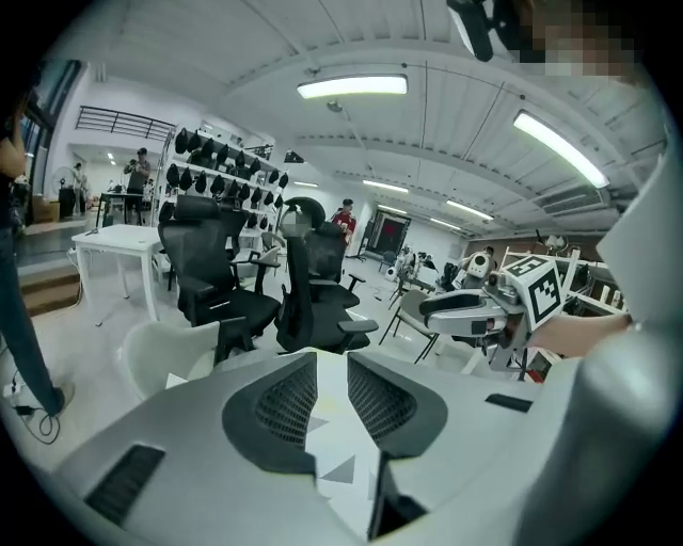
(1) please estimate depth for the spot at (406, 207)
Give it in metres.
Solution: ~4.637 metres.
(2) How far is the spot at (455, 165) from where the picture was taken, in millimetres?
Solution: ~2098 millimetres.
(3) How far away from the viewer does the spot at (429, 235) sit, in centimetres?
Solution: ~468.6 centimetres.
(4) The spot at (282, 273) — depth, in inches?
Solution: ~119.7 inches.
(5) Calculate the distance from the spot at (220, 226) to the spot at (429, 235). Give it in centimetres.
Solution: ~535.1 centimetres.
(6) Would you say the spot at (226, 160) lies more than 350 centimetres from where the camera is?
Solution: No.
